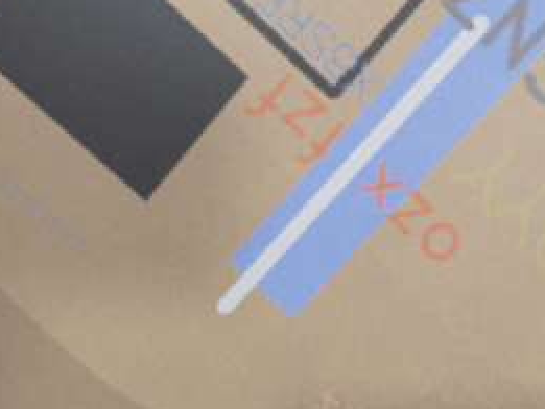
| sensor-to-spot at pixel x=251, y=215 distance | 11.0 cm |
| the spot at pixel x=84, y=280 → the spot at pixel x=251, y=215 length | 3.0 cm |
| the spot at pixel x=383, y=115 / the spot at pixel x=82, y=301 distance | 5.7 cm |
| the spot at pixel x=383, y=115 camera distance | 10.7 cm |
